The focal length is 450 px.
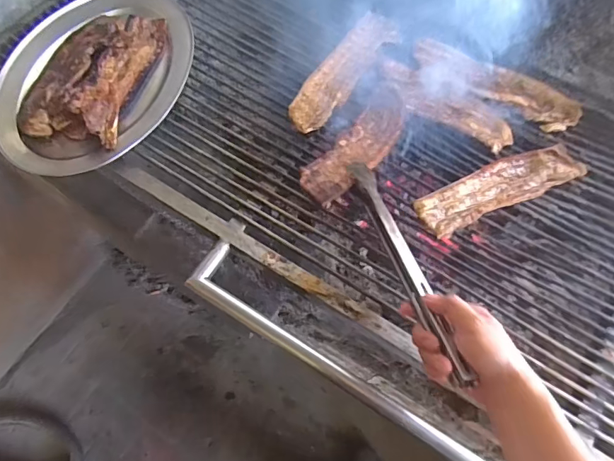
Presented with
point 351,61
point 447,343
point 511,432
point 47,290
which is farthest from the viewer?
point 47,290

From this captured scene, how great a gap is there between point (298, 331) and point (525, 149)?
1.539ft

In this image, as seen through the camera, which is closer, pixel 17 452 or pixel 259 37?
pixel 259 37

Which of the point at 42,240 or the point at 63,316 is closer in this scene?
the point at 42,240

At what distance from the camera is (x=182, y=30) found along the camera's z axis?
759 mm

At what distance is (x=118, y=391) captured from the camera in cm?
134.1

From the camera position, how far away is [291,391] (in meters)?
1.397

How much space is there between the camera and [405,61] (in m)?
0.810

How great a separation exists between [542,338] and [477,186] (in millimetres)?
230

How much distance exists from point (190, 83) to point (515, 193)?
52.1cm

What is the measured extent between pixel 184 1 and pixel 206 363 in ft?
3.378

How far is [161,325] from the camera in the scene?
1442 mm

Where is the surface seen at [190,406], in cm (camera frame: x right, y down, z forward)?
(-37.2, 56.0, 134.9)

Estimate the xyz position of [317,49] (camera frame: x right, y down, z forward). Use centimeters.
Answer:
(1.2, -30.3, 80.9)

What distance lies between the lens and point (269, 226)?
64.5 centimetres

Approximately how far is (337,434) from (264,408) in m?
0.239

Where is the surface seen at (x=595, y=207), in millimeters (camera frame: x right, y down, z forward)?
(421, -29, 744)

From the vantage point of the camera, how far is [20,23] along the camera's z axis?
74.3 centimetres

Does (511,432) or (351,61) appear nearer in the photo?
(511,432)

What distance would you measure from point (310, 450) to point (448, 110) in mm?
1049

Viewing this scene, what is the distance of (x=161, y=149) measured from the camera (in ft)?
2.156

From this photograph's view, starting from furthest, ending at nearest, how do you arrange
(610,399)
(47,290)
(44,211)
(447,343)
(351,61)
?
(47,290) > (44,211) > (351,61) > (610,399) > (447,343)

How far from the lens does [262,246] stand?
0.616 meters
